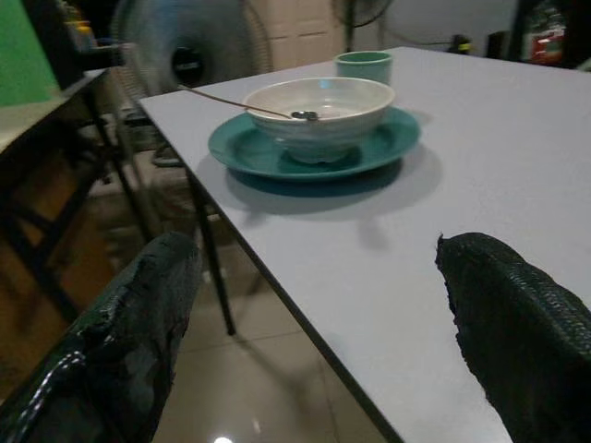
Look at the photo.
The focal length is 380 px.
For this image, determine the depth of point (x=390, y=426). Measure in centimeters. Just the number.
17.7
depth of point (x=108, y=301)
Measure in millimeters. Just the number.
66
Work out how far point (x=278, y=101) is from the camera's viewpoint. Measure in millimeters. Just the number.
428
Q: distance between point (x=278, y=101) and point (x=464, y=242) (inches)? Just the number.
14.6
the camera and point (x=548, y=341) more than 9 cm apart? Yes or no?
no
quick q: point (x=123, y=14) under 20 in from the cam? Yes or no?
no
